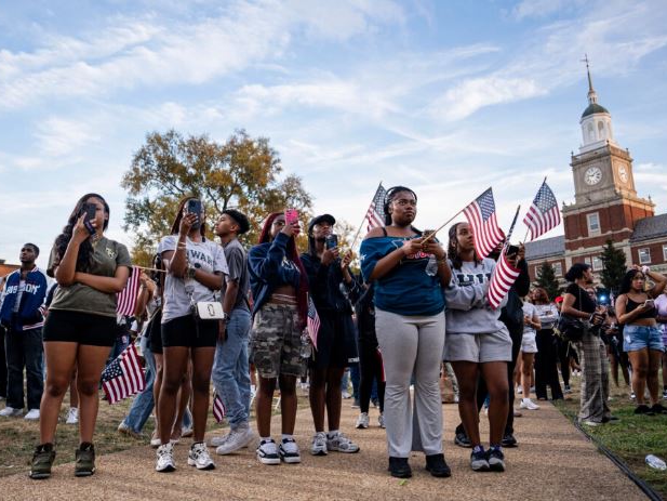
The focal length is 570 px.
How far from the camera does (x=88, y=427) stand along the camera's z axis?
4.21m

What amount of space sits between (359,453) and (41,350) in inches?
199

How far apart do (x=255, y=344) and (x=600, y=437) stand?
12.4 ft

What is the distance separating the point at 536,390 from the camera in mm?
10835

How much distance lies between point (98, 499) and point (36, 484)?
2.31 ft

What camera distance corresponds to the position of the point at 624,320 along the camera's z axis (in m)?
8.00

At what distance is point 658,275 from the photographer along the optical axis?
7008mm

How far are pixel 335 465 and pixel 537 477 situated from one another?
1.51 metres

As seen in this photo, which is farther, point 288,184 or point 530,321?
point 288,184

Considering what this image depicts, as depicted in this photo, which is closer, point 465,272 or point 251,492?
point 251,492

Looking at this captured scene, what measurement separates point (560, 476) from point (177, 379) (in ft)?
9.45

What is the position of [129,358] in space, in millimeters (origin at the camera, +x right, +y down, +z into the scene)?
(-2175, 1151, 5967)

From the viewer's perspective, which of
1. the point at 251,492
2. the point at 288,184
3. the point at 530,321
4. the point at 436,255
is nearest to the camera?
the point at 251,492

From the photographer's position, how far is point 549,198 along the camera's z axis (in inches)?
200

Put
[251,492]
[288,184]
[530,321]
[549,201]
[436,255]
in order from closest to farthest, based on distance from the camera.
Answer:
[251,492]
[436,255]
[549,201]
[530,321]
[288,184]

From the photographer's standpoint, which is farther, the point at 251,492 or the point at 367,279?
the point at 367,279

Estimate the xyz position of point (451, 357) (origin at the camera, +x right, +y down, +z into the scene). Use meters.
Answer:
(0.95, 0.86, 4.58)

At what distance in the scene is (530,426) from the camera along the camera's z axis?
22.3 feet

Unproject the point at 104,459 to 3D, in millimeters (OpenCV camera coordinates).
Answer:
(-1951, 1775, 4765)

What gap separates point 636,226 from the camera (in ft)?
231

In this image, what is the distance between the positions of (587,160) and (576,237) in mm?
10134

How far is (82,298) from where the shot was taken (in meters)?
4.17

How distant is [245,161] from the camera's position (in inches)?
1208
